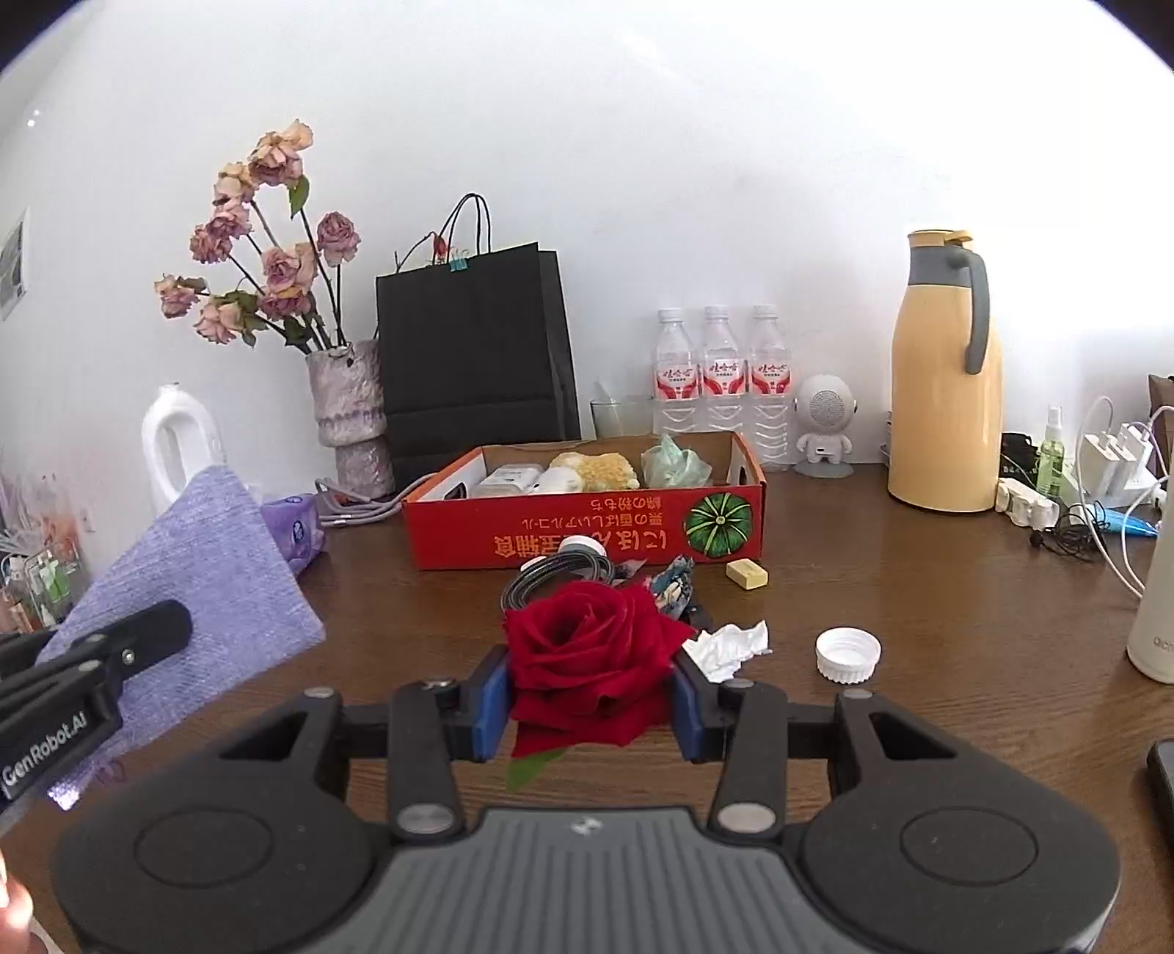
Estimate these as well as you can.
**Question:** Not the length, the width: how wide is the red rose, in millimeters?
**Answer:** I'd estimate 37 mm.

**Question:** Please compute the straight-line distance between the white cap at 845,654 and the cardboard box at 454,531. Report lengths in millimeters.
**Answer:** 345 mm

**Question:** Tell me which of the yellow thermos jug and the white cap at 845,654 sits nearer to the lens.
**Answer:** Closer: the white cap

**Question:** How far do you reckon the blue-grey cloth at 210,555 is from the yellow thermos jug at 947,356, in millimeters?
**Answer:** I get 621 mm.

